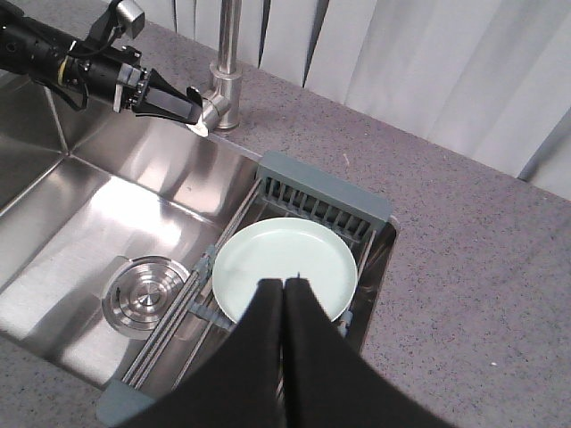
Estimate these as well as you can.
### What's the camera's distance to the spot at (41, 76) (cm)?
45.4 centimetres.

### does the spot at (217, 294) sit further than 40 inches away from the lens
No

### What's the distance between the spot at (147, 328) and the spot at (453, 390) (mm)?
Straight line: 427 millimetres.

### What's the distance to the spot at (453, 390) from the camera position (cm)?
I'd say 46.5 centimetres.

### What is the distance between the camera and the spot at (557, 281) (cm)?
It's about 57.1 centimetres away.

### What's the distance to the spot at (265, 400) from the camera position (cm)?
Its depth is about 6.4 centimetres.

